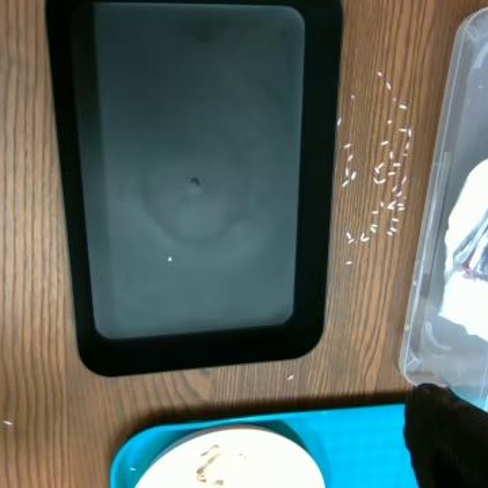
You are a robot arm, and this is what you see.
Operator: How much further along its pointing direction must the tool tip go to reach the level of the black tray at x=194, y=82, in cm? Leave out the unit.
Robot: 26.4
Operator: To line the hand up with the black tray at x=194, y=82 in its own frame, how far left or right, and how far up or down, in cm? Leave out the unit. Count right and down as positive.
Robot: -0.3, -3.8
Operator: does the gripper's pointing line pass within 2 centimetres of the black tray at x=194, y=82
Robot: no
